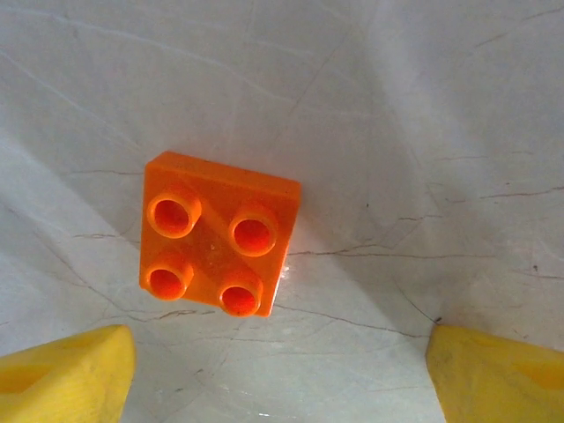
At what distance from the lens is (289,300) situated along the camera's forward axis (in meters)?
0.09

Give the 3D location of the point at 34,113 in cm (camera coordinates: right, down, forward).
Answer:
(-5.3, -2.2, 7.5)

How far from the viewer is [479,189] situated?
2.91 inches

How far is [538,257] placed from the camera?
7.9 centimetres

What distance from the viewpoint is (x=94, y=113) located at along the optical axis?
74mm

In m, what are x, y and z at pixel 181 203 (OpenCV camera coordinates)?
(-0.018, -0.002, 0.066)

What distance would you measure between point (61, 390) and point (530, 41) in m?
0.11

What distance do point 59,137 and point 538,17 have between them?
0.10 meters

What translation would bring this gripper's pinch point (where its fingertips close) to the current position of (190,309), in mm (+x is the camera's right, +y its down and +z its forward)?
(-24, -9, 1)

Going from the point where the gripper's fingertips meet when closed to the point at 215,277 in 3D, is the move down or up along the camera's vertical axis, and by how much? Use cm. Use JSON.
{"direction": "up", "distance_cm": 2.1}

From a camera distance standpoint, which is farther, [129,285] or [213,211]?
[129,285]

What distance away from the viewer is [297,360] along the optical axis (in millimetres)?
98

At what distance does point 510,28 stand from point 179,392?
124 millimetres

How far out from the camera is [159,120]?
0.241 ft

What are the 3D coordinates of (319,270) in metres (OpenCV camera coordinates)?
(0.011, 0.014, 0.085)

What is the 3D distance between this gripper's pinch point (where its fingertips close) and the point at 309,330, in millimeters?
9

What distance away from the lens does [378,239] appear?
8.1 centimetres

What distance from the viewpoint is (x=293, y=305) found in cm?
9.0

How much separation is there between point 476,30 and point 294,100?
0.115 ft

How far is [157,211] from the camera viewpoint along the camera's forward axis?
6.7 centimetres

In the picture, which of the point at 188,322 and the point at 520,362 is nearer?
the point at 520,362

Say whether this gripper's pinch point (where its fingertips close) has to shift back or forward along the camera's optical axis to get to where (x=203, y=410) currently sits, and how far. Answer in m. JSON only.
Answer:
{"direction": "forward", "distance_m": 0.018}

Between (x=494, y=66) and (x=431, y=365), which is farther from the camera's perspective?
(x=431, y=365)

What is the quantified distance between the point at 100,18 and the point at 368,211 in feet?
0.22

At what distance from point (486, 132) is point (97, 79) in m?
0.08
